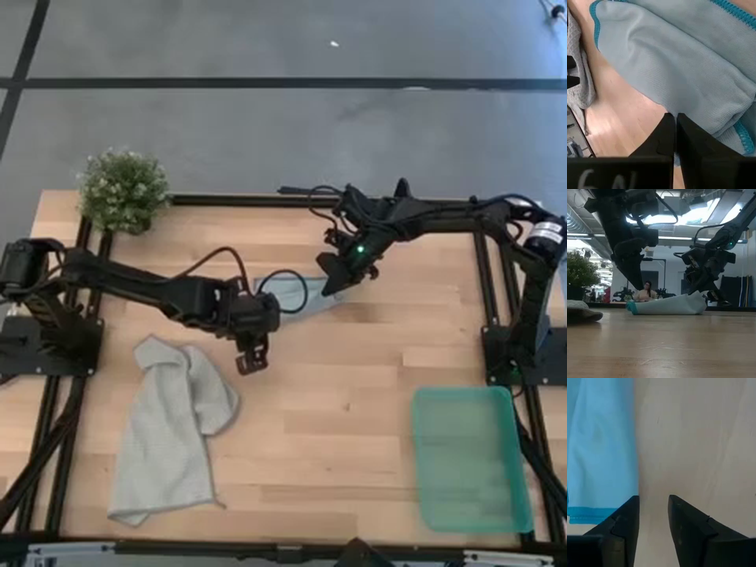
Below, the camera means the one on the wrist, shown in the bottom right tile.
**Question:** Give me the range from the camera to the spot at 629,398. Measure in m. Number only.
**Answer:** 0.172

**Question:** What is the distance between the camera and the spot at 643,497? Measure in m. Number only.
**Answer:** 0.169

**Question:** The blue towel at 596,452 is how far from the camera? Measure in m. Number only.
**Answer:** 0.160

